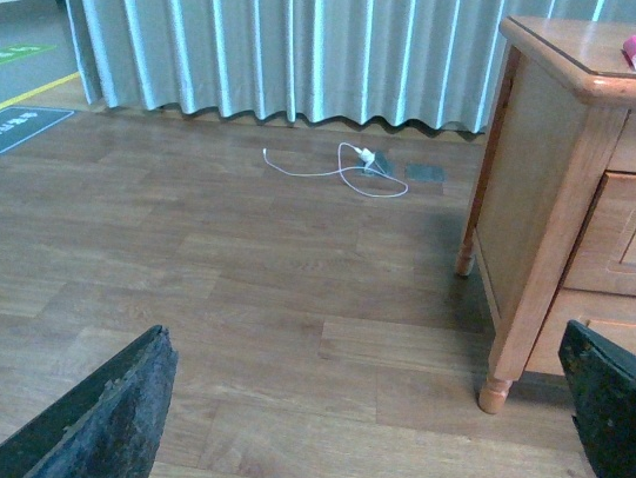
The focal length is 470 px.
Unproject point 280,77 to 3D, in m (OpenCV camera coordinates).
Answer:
(-0.134, -0.574, 1.678)

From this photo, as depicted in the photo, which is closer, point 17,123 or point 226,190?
point 226,190

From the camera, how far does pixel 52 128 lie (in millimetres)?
1628

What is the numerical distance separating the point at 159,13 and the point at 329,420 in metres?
1.482

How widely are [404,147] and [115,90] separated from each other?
1.104 metres

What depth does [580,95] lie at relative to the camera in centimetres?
44.2

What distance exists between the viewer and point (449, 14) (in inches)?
58.92

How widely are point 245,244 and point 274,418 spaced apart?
0.481 metres

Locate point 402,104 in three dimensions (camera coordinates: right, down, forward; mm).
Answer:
(301, -478, 1678)

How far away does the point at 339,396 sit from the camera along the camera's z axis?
748mm

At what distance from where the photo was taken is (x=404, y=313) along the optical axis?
0.925 meters

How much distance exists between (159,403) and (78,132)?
1.760 m

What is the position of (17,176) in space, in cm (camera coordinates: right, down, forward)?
(-85.9, -17.9, 132.6)

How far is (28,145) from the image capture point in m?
1.499

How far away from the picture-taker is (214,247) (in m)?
1.077

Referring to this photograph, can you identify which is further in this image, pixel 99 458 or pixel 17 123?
pixel 17 123

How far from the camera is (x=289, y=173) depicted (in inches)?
55.83

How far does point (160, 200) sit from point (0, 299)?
17.75 inches

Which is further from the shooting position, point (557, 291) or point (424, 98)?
point (424, 98)

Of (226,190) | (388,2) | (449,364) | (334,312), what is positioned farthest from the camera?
(388,2)

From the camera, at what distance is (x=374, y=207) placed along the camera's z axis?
127.2 centimetres

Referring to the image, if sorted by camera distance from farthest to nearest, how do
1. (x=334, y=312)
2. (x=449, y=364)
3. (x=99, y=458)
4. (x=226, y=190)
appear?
(x=226, y=190) → (x=334, y=312) → (x=449, y=364) → (x=99, y=458)

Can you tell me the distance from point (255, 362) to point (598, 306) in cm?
52.5
